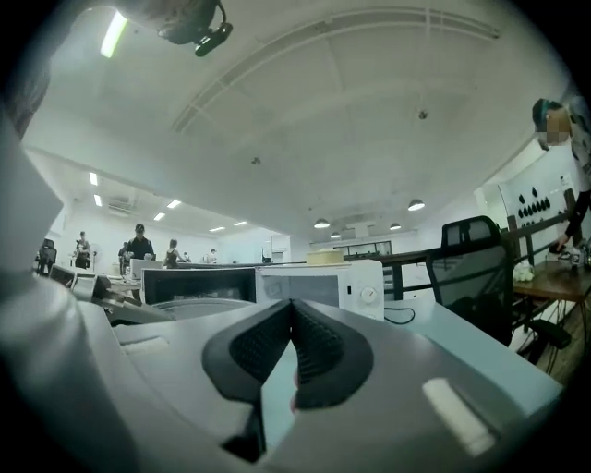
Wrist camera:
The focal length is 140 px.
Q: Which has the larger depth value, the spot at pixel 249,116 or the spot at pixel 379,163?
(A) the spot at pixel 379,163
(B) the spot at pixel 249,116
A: (A)
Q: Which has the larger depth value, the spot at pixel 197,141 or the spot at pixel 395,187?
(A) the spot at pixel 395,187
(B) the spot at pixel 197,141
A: (A)
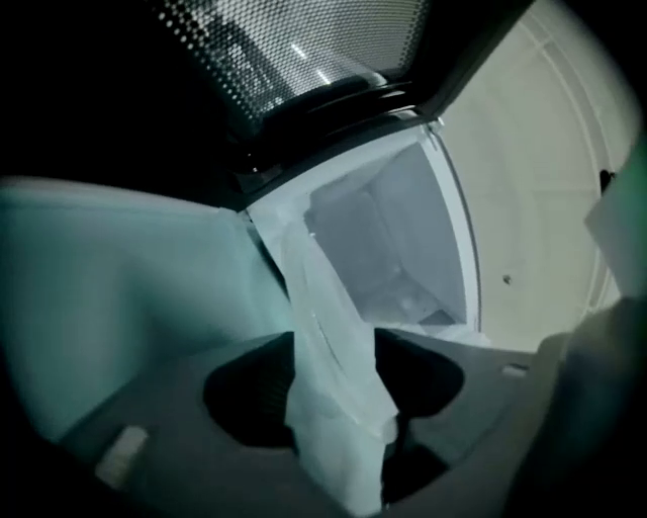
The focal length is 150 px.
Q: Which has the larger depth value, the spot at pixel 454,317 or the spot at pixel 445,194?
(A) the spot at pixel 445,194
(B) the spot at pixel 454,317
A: (B)
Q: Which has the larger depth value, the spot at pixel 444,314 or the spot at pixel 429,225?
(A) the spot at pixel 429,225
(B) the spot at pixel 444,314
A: (B)
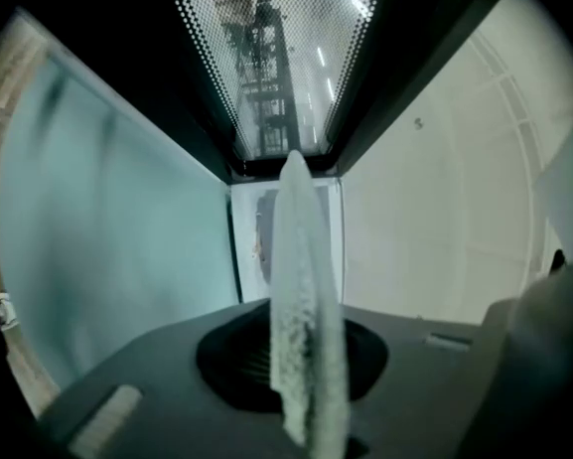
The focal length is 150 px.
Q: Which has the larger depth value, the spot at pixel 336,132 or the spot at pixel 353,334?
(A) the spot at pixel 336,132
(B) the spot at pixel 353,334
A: (A)
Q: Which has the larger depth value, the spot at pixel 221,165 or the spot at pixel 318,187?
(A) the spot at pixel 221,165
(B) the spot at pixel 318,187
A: (B)
